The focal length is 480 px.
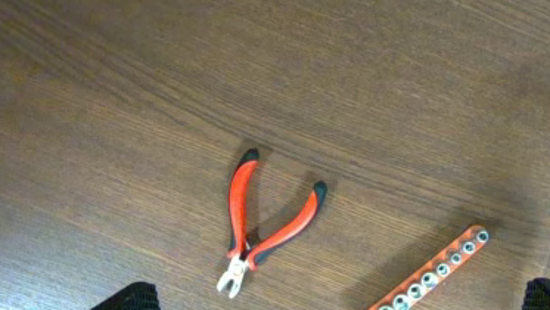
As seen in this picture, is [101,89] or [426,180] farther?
[101,89]

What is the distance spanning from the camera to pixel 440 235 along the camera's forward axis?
35.8 centimetres

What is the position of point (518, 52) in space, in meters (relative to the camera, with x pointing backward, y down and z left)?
(-0.364, -0.084, -0.198)

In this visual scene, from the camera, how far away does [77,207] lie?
0.398 metres

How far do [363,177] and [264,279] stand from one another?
0.108 m

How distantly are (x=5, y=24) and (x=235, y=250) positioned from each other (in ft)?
0.875

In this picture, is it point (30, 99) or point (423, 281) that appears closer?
point (423, 281)

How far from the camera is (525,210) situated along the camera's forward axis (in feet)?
1.152

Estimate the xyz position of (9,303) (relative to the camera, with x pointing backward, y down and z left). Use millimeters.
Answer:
(-398, 112, 198)

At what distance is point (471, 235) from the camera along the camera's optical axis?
1.151ft

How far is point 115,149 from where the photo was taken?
39.9 centimetres

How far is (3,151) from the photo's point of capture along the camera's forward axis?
1.349 ft

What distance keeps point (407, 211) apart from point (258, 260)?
0.393 feet

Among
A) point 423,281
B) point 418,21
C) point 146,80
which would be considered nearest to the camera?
point 423,281

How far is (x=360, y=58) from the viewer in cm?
38.1

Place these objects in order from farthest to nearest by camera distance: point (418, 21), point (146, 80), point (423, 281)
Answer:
point (146, 80)
point (418, 21)
point (423, 281)

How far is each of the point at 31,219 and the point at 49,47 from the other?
13.8cm

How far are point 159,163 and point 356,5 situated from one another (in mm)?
202

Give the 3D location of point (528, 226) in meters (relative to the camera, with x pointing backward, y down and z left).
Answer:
(-0.350, 0.056, -0.197)

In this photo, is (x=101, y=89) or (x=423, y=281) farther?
(x=101, y=89)

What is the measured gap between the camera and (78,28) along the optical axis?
0.414m

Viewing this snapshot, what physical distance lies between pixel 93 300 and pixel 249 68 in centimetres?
21.4

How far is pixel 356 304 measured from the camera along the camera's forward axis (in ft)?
1.188
